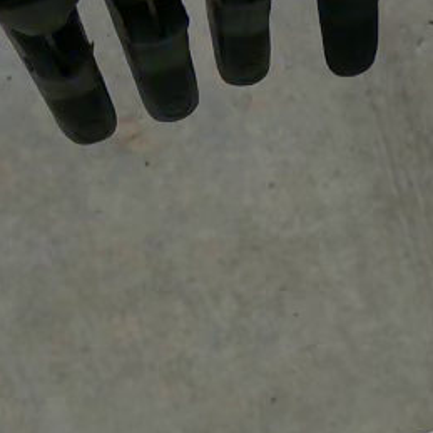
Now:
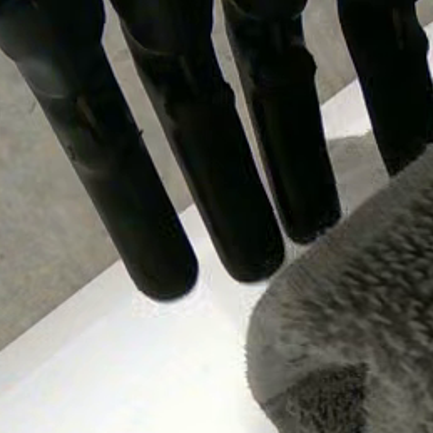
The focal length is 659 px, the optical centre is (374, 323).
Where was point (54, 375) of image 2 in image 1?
out of view
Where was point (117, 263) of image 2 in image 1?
out of view
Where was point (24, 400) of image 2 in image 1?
out of view
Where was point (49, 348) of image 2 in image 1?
out of view
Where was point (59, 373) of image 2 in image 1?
out of view
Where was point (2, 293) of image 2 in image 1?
out of view
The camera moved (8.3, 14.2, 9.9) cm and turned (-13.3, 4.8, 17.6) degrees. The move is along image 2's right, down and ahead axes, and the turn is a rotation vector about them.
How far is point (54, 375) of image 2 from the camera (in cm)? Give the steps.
Same point in image 1: out of view, so can't triangulate
Estimated depth ≈ 47.0 cm
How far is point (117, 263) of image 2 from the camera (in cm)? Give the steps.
Same point in image 1: out of view, so can't triangulate
Estimated depth ≈ 63.6 cm
